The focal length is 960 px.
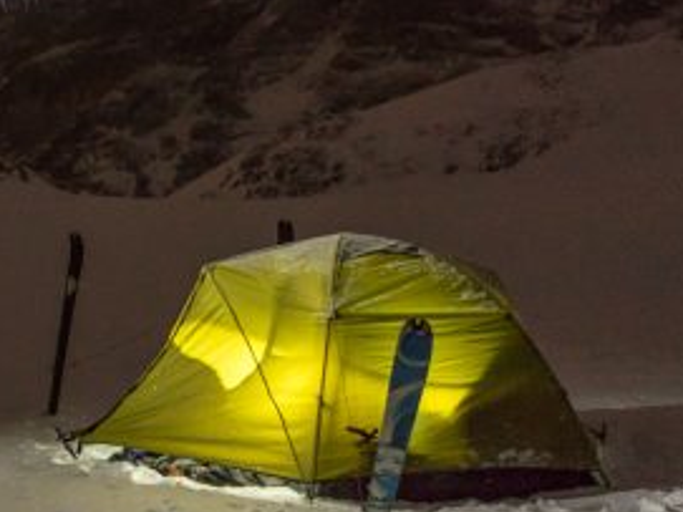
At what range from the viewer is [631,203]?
84.1 feet

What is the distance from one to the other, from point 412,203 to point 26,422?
23.1m

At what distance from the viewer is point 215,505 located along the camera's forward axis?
4.98 meters

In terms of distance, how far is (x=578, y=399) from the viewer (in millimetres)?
9961

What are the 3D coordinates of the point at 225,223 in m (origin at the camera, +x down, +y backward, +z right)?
(-0.82, -24.41, -2.99)

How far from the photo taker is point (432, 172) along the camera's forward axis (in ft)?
113

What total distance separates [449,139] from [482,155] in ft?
4.97

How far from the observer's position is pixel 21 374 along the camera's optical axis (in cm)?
1004

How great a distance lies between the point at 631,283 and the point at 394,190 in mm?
13641

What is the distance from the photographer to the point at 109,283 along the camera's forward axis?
56.8 feet

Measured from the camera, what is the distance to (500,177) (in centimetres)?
3210

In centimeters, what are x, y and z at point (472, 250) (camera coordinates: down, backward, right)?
(-8, -2354, 280)

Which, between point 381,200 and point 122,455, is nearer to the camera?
point 122,455

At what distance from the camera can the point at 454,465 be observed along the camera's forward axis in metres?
5.98

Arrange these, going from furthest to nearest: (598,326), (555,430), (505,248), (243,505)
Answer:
1. (505,248)
2. (598,326)
3. (555,430)
4. (243,505)

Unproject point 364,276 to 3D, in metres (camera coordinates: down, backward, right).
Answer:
(0.13, -6.31, 0.11)

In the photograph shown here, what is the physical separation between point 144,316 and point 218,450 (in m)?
9.17

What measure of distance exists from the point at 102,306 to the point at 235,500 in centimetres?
1071

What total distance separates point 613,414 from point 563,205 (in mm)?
18019

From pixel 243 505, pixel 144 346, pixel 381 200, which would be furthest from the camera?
pixel 381 200

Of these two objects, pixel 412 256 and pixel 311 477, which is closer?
pixel 311 477

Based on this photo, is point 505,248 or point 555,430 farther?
point 505,248

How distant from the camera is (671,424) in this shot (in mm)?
8516
